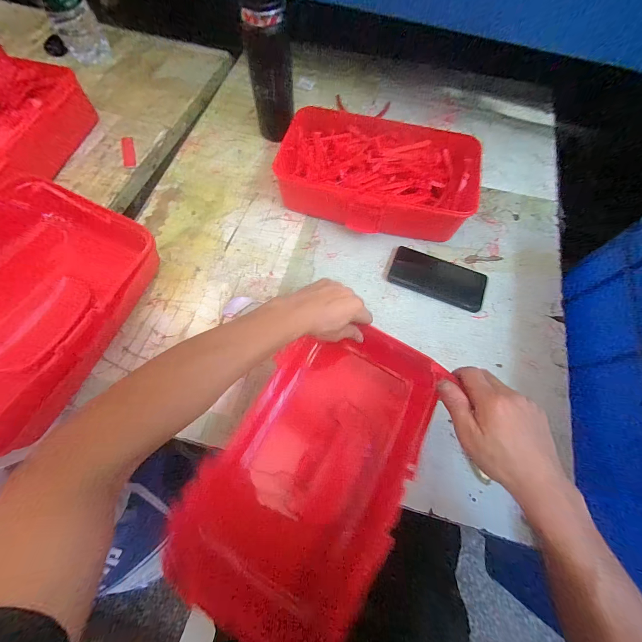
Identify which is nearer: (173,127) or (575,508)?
(575,508)

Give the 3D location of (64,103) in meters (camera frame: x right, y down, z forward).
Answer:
(-0.494, -0.418, 0.545)

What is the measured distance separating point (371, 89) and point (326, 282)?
2.134 feet

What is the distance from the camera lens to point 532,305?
0.496 m

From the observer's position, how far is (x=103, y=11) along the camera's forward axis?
655mm

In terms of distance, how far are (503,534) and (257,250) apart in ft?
1.842

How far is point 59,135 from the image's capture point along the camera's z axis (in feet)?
1.809

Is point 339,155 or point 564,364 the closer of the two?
point 564,364

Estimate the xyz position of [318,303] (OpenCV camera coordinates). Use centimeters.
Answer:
(-0.3, -2.1, 33.7)

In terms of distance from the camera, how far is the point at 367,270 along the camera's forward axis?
1.689ft

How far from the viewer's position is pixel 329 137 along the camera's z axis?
0.559 m

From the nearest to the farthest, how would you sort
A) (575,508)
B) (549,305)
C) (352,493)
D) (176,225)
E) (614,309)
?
(575,508) < (352,493) < (614,309) < (549,305) < (176,225)

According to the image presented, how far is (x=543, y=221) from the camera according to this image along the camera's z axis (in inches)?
22.34

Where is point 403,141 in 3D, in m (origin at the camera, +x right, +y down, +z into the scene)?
(0.163, -0.355, 0.559)

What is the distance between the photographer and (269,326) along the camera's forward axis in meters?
0.311

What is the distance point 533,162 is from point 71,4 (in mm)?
1084

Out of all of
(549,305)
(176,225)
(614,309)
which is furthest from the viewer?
(176,225)

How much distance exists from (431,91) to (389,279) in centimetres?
58.0

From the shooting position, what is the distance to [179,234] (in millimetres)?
542

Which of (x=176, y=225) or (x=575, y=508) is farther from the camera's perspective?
(x=176, y=225)

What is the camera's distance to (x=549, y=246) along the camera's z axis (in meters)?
0.547

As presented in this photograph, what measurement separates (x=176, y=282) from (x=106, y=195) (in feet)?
0.792

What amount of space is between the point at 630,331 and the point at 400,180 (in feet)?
1.373
